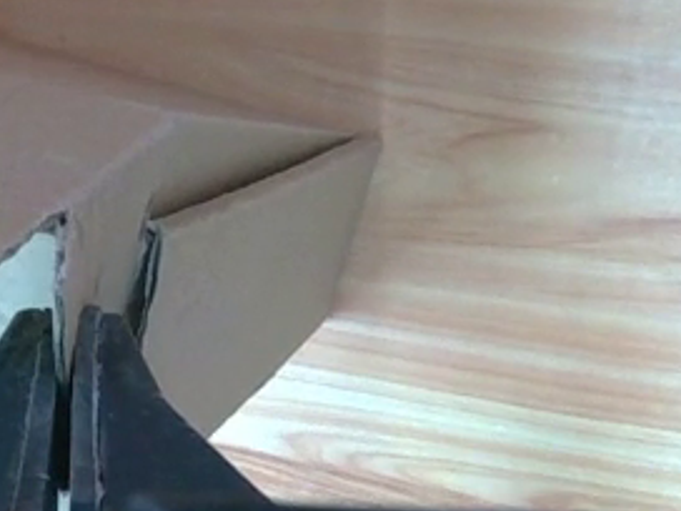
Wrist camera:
Seen from the camera, the point at 256,452 lies at a depth of 14.4 inches.
As the crow flies, the point at 394,151 to the point at 113,256 is 7.6 inches.
For the point at 83,276 versus the point at 394,151, closer to the camera is the point at 83,276.
Given the point at 141,286 and the point at 354,236, the farther one from the lens is the point at 354,236.
The point at 113,256 is at a depth of 5.7 inches.
Relative to the camera, the point at 148,256 sits at a depth of 6.2 inches.
A straight line from the point at 83,276 to the point at 256,452 would be 9.4 inches long.
